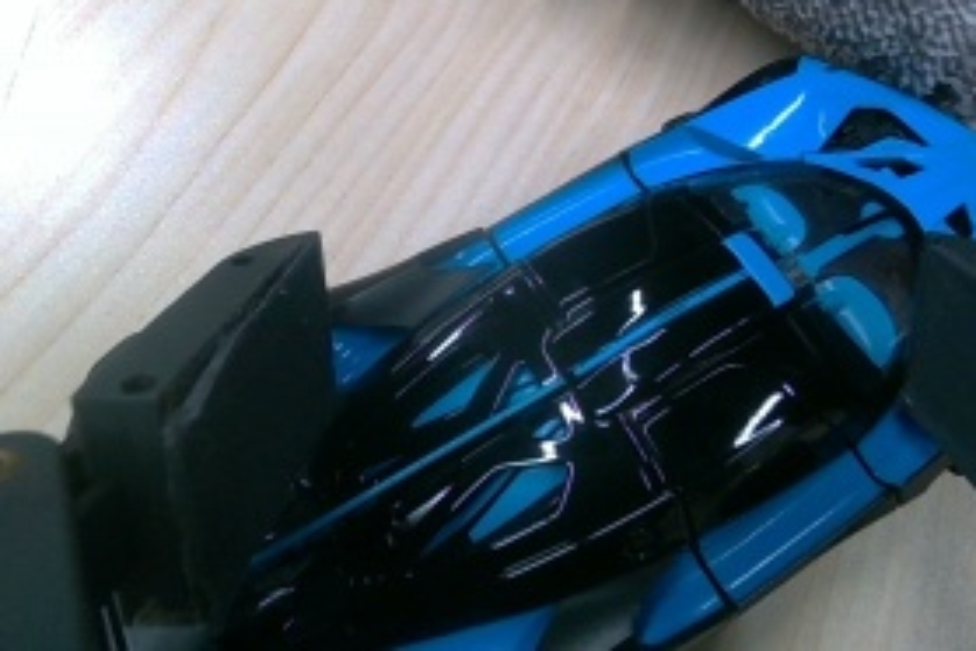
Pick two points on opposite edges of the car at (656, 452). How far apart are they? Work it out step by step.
Physical size: about 5.3 cm
Edges: (532, 207), (736, 610)
Size in pixels = sqrt((736 - 532)^2 + (610 - 207)^2) = 452 px
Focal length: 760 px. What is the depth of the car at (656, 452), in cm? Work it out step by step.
Depth = focal length * physical size / size in pixels = 760 * 5.3 / 452 = 8.9 cm
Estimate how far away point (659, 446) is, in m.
0.082
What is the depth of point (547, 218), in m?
0.102
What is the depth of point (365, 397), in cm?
8.6
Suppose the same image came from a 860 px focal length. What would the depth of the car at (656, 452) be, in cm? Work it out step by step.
Depth = focal length * physical size / size in pixels = 860 * 5.3 / 452 = 10.1 cm
